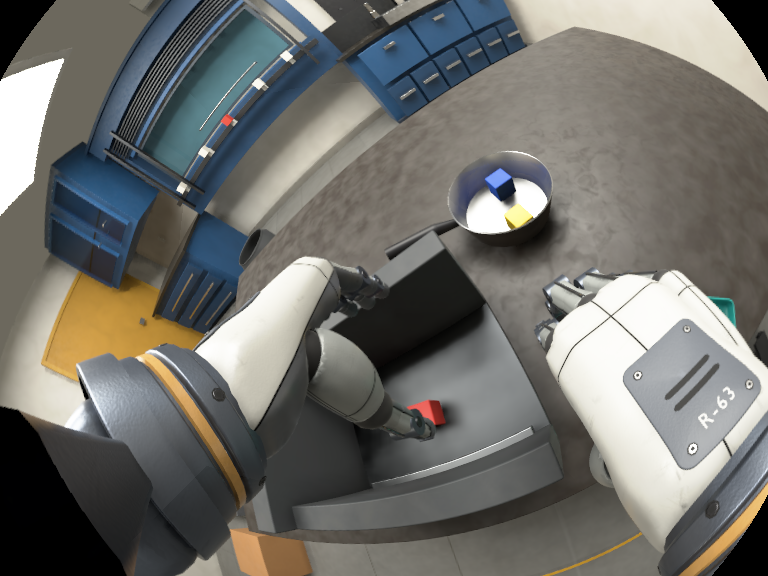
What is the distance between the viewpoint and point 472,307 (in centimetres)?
33.7

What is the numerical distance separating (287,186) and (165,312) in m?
2.456

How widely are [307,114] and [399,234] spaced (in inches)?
117.17

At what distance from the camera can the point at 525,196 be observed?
1.288 ft

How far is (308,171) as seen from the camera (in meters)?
3.117

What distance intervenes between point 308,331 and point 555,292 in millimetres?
130

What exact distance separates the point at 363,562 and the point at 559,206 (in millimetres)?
1779

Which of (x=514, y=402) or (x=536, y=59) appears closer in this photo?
(x=514, y=402)

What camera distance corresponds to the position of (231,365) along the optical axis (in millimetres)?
65

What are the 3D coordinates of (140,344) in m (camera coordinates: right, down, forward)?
(-3.245, 0.753, 2.379)

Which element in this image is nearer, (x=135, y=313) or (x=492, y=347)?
(x=492, y=347)

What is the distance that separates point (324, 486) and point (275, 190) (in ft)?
11.923

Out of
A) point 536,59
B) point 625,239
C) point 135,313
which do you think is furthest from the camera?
point 135,313

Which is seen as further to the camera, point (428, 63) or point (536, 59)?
point (428, 63)

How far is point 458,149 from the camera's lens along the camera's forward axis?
54.6cm

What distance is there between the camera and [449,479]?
0.161 meters

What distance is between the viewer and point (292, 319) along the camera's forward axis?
0.092 m

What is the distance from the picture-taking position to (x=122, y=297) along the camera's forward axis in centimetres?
239.0

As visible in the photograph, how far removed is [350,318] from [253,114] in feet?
9.268

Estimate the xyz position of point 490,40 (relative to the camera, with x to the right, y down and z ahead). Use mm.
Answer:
(1091, -2536, 1678)

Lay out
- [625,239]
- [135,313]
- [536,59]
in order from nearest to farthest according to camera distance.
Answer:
[625,239], [536,59], [135,313]

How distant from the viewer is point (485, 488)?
0.132 meters

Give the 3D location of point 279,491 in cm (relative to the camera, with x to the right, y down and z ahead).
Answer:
(-11.6, 22.6, 21.4)
